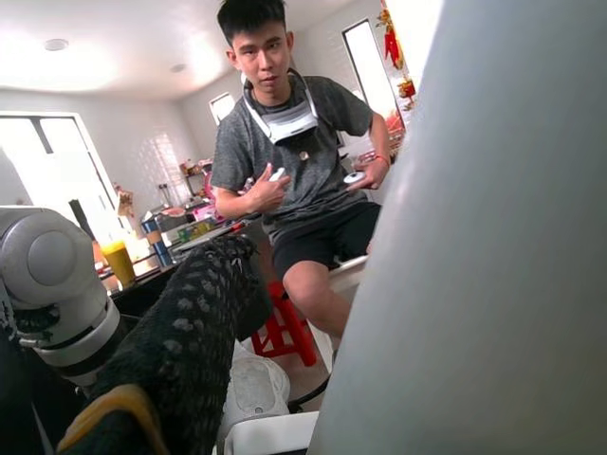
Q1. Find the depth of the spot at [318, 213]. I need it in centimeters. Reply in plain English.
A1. Measured from the camera, the spot at [318, 213] is 103.7 cm away.

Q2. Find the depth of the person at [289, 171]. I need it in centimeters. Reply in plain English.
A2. Measured from the camera, the person at [289, 171] is 103.8 cm away.

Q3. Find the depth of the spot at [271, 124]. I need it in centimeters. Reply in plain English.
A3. Measured from the camera, the spot at [271, 124] is 102.2 cm away.

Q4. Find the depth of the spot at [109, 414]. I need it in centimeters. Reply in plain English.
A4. Measured from the camera, the spot at [109, 414] is 6.3 cm away.

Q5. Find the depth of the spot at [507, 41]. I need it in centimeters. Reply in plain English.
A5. Measured from the camera, the spot at [507, 41] is 6.3 cm away.

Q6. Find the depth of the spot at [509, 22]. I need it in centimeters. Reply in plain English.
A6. Measured from the camera, the spot at [509, 22] is 6.3 cm away.

